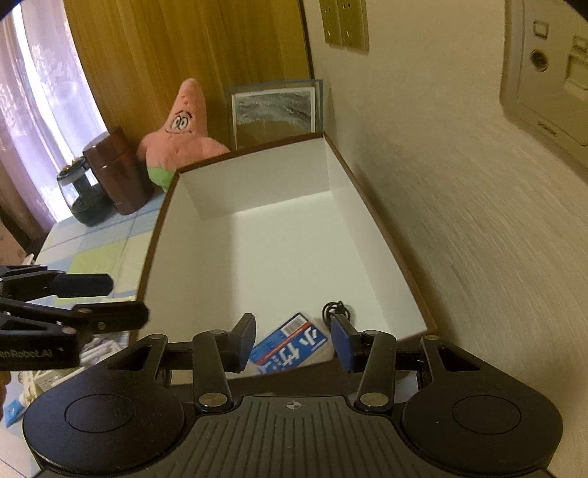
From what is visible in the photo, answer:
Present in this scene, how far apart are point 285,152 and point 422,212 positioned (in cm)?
23.7

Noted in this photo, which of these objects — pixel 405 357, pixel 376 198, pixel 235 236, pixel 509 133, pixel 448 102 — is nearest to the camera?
pixel 405 357

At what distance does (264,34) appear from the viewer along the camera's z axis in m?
0.446

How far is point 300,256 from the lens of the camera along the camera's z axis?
393mm

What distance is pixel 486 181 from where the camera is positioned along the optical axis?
159mm

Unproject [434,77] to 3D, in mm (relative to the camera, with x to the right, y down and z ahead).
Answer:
(118, -148, 172)

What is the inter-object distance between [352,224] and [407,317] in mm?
178

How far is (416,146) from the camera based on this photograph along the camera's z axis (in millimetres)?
245

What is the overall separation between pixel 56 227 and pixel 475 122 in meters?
0.985

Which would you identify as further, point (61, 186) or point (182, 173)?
point (61, 186)

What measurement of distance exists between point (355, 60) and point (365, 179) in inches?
7.70

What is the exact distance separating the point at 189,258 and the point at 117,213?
14.47 inches

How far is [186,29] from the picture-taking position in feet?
1.311

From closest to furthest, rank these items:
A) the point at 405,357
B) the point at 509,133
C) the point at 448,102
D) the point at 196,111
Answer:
the point at 405,357 → the point at 509,133 → the point at 448,102 → the point at 196,111

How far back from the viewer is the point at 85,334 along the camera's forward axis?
0.376ft

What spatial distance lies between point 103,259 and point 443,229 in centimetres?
59.1

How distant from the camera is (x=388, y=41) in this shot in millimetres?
210

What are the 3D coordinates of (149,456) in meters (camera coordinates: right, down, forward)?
(-0.026, 0.037, 0.036)

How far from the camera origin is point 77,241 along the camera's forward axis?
1.774 ft

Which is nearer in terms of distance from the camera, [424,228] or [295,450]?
[295,450]

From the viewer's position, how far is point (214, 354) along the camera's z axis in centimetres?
7.9

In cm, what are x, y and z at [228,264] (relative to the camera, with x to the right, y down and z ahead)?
(-9.6, 1.6, 40.5)

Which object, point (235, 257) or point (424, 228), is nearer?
point (424, 228)
